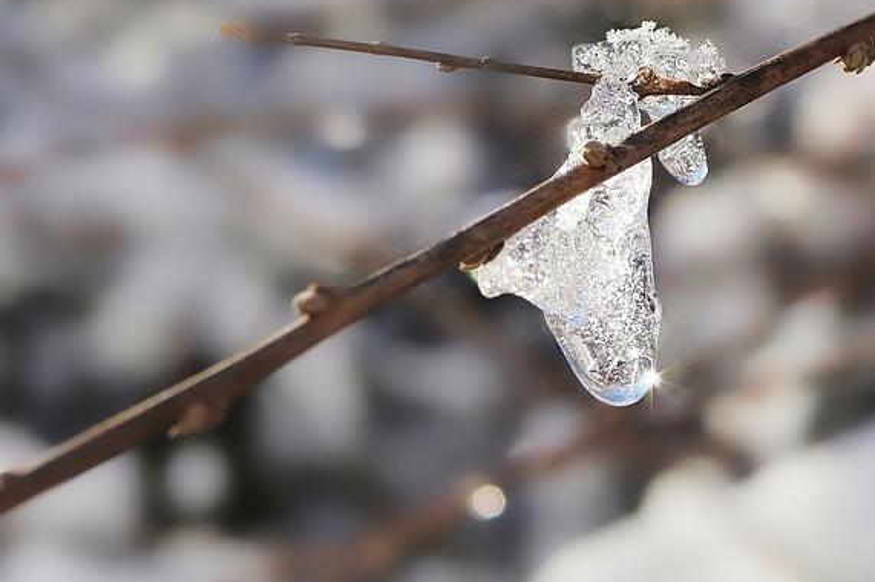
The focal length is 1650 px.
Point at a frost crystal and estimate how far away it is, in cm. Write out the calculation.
Position in the image: (609, 221)
Opposite edges: (578, 377), (648, 22)
Apparent size = √((648 - 578)² + (377 - 22)²) = 362 px
Physical size ≈ 3.6 cm
Distance from the camera = focal length · physical size / apparent size = 1650 · 3.6 / 362 = 16.4 cm
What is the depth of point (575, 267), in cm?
16.0
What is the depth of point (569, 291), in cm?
15.9
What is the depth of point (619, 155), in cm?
13.1
